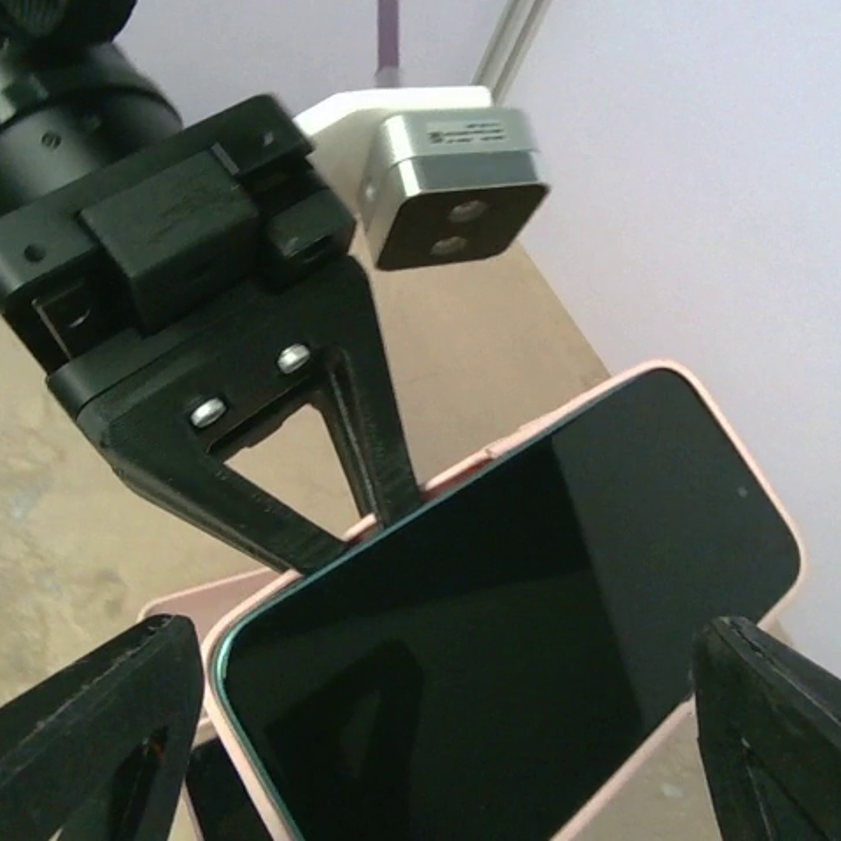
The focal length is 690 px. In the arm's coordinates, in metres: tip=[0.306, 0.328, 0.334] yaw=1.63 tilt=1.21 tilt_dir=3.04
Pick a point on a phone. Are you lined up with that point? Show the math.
Phone: pixel (465, 682)
Spot straight below the gripper: (347, 747)
Offset right in the image ≈ 0.022 m
Offset up in the image ≈ 0.015 m
Image right, in the arm's axes = (cos(yaw), sin(yaw)) = (cos(1.63), sin(1.63)) = (-0.059, 0.998)
Image up, in the arm's axes = (-sin(yaw), cos(yaw)) = (-0.998, -0.059)
Move = offset right * image right + offset up * image up = 0.022 * (-0.059, 0.998) + 0.015 * (-0.998, -0.059) = (-0.016, 0.021) m
Target = tip + move = (0.306, 0.328) + (-0.016, 0.021) = (0.290, 0.349) m
Length of the move = sqrt((-0.016)^2 + 0.021^2) = 0.026 m
Lined up (within 0.02 m)? 0.026 >= 0.02, so no
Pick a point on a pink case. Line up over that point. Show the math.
Pink case: pixel (204, 603)
Spot straight below the gripper: (347, 747)
Offset right in the image ≈ -0.025 m
Offset up in the image ≈ 0.143 m
Image right, in the arm's axes = (cos(yaw), sin(yaw)) = (cos(1.63), sin(1.63)) = (-0.059, 0.998)
Image up, in the arm's axes = (-sin(yaw), cos(yaw)) = (-0.998, -0.059)
Move = offset right * image right + offset up * image up = -0.025 * (-0.059, 0.998) + 0.143 * (-0.998, -0.059) = (-0.141, -0.033) m
Target = tip + move = (0.306, 0.328) + (-0.141, -0.033) = (0.165, 0.295) m
Length of the move = sqrt((-0.141)^2 + (-0.033)^2) = 0.145 m
Already lined up (within 0.02 m)? 0.145 >= 0.02, so no
